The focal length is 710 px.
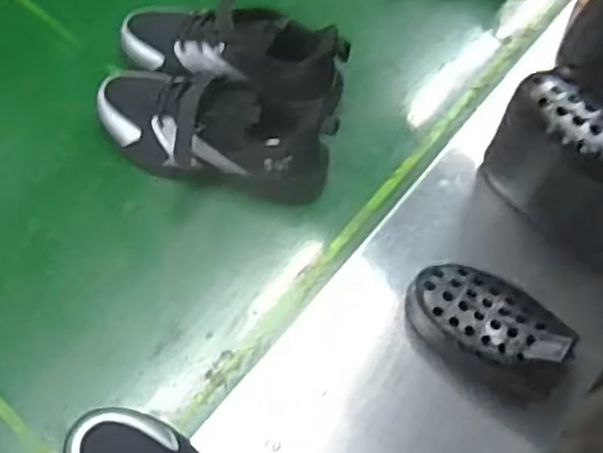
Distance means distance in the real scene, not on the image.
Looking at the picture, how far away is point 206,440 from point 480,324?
0.825 ft

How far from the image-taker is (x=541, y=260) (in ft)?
2.317

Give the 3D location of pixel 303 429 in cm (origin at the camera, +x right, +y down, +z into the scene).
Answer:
(0.1, 17.7, 62.3)

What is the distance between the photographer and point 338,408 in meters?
0.630

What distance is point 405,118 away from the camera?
30.43 inches

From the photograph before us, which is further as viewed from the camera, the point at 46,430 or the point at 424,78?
the point at 424,78

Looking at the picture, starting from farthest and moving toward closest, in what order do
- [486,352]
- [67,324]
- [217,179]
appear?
1. [217,179]
2. [67,324]
3. [486,352]

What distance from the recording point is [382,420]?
0.618 meters

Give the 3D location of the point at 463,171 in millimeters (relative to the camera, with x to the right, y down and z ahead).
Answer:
(161, -55, 726)

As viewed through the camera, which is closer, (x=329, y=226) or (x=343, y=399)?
(x=343, y=399)

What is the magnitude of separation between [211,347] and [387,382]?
0.539 feet

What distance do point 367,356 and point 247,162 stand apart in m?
0.213

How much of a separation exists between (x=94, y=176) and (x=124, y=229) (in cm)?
7.3

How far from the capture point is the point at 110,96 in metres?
0.712

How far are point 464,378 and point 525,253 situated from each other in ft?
0.484

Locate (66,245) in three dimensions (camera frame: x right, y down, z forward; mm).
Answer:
(-235, 19, 696)

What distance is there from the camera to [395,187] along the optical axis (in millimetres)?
735

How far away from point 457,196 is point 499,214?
43 millimetres

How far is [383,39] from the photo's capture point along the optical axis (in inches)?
32.14

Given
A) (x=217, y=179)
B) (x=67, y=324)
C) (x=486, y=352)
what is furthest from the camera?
(x=217, y=179)

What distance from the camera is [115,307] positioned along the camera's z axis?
2.214 ft

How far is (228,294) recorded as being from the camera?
2.263 feet
